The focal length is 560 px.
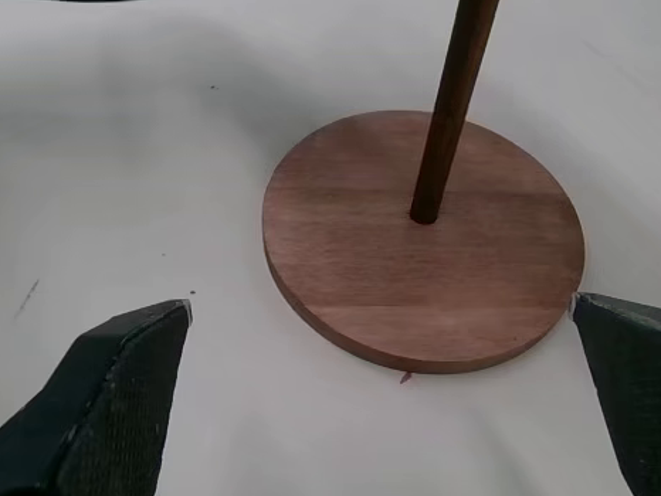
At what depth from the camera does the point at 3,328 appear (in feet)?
0.684

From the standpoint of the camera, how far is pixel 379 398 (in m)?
0.202

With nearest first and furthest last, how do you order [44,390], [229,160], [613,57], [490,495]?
[44,390] → [490,495] → [229,160] → [613,57]

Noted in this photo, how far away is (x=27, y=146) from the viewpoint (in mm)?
268

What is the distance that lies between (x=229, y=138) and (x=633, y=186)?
20.4cm

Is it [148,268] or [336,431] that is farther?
[148,268]

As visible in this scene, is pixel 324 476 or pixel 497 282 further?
pixel 497 282

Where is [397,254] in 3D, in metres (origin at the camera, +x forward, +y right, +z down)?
(0.231, 0.028, 0.003)

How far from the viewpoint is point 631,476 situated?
82mm

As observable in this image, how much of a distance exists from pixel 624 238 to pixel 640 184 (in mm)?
41

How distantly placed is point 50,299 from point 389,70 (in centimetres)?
21.8

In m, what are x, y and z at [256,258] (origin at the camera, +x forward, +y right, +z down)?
(0.238, -0.031, 0.005)

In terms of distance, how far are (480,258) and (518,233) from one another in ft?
0.080

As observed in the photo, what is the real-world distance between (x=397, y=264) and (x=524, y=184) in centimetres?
8.0

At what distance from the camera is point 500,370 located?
212 millimetres

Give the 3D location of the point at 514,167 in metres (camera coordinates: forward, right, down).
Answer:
(0.269, 0.088, -0.038)

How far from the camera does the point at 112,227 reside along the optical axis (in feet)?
0.793

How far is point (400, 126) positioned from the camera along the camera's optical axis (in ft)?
0.922

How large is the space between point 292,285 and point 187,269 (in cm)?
4.6

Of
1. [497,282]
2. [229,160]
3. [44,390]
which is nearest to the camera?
[44,390]

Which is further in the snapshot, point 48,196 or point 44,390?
point 48,196

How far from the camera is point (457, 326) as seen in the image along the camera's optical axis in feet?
0.698

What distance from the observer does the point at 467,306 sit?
0.717 feet
